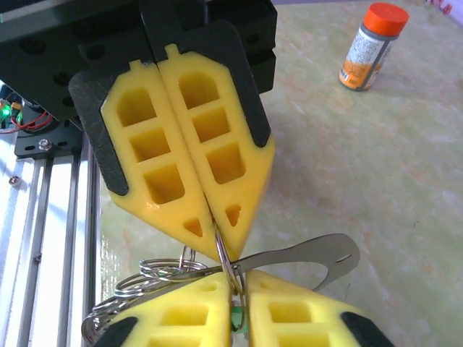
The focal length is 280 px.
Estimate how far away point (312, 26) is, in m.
0.54
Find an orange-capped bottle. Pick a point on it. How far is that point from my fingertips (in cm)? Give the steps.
Where the fingertips would meet: pixel (238, 284), depth ≈ 9.3 cm
Orange-capped bottle: pixel (372, 45), depth ≈ 37.3 cm
Forward = object depth - fingertip depth = 37.3 - 9.3 = 28.0 cm
Right of the fingertips ≈ 18.4 cm
Down from the fingertips ≈ -20.9 cm
Total distance = √(forward² + right² + down²) = √(28.0² + 18.4² + (-20.9)²) = 39.5 cm
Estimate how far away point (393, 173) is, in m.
0.35
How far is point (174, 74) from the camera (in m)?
0.08
